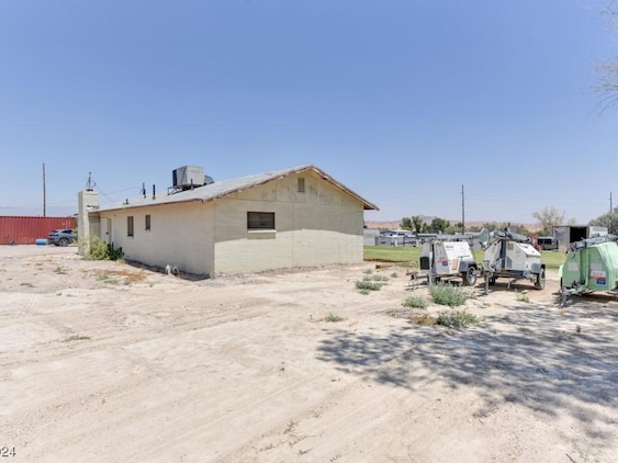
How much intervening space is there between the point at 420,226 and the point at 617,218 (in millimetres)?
22208

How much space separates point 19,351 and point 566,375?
22.5 ft

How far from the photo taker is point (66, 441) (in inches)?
119

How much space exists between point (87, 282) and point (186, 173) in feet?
27.5

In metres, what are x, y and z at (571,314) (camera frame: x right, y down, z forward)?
(5.11, 1.62, 7.62)

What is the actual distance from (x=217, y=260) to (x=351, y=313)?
704 cm

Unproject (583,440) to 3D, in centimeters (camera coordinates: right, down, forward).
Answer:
(209, 159, 298)

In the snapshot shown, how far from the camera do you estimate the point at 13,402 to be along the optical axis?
3.70m

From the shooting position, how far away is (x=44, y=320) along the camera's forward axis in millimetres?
7055

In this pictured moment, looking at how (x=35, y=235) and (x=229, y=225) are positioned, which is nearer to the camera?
(x=229, y=225)

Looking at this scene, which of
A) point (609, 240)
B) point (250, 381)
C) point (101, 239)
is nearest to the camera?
point (250, 381)

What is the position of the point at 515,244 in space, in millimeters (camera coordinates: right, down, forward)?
(5559, 341, 10520)

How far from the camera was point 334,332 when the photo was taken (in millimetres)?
6133

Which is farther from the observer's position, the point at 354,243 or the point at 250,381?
the point at 354,243

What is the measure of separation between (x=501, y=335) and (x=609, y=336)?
1611 mm

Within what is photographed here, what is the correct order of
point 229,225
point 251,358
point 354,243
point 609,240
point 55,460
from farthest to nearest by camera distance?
point 354,243 → point 229,225 → point 609,240 → point 251,358 → point 55,460

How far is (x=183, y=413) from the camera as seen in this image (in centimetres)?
347

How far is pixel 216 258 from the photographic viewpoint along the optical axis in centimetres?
1341

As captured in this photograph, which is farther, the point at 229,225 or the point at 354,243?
the point at 354,243

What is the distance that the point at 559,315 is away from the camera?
7.52 m

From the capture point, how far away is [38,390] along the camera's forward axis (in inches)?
157

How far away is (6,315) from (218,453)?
6.97 m

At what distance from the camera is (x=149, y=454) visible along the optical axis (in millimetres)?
2842
